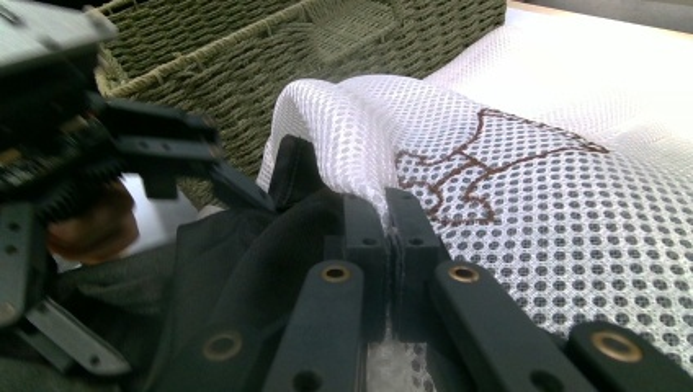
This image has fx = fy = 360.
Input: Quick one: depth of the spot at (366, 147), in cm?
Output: About 13.2 centimeters
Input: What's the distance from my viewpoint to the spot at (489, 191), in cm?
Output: About 13.9 centimeters
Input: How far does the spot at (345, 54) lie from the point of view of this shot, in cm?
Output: About 29.8 centimeters
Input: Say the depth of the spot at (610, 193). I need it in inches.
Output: About 4.5 inches
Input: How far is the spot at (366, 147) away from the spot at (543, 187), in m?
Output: About 0.067 meters
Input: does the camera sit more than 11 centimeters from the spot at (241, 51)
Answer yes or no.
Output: Yes
